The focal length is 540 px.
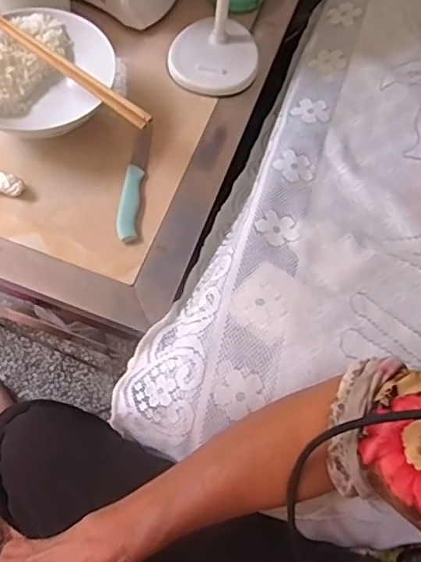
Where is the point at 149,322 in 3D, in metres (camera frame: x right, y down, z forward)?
(-0.055, 0.038, 0.482)

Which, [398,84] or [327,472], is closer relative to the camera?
[327,472]

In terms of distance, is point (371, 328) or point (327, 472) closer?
point (327, 472)

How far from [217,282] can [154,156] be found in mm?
169

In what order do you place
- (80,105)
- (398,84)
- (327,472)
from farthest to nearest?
(398,84), (80,105), (327,472)

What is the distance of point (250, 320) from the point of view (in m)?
0.450

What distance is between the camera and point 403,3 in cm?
67.1

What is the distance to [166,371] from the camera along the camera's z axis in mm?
441

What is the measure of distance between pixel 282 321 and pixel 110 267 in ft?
0.544

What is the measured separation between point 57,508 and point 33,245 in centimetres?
23.7

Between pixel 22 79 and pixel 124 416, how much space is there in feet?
1.171

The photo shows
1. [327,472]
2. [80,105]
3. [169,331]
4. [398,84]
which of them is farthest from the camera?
[398,84]

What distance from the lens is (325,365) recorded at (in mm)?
442

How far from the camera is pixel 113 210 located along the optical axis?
20.74 inches

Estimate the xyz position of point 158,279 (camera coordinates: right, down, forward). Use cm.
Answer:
(-4.9, -0.1, 49.9)

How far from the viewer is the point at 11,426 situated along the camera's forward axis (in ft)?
1.536

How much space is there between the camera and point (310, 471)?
38.3cm

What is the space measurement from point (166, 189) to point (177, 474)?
0.278m

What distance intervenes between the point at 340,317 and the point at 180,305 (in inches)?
5.57

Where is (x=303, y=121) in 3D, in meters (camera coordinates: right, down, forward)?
(0.095, -0.165, 0.586)

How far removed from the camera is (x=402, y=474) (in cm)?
32.2

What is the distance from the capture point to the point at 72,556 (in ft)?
1.232
